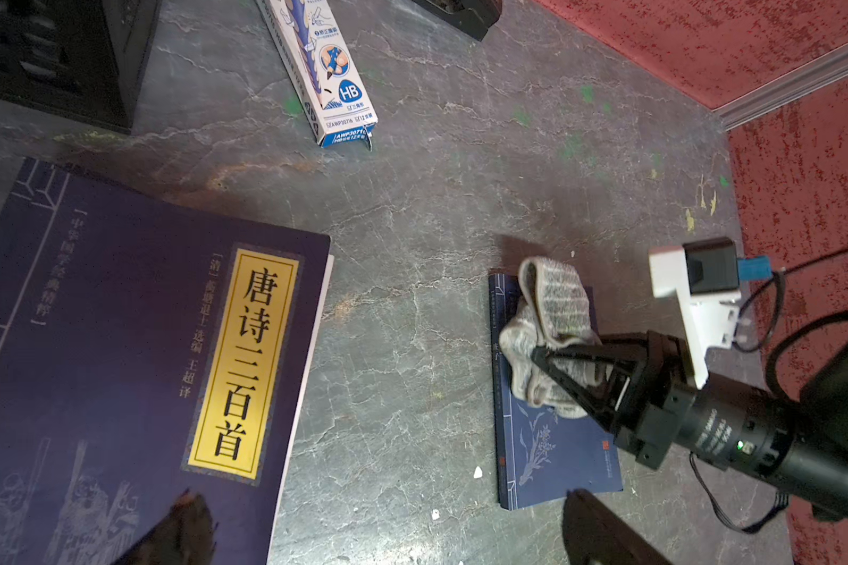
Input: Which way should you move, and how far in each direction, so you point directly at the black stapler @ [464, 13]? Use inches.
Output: Right by 2.9 inches, then up by 6.6 inches
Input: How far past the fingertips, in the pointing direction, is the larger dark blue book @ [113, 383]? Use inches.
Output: Around 2.3 inches
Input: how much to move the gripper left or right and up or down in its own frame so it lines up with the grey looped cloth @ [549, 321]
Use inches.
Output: Right by 5.3 inches, then down by 2.2 inches
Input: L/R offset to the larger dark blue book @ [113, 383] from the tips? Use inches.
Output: Left by 4.6 inches
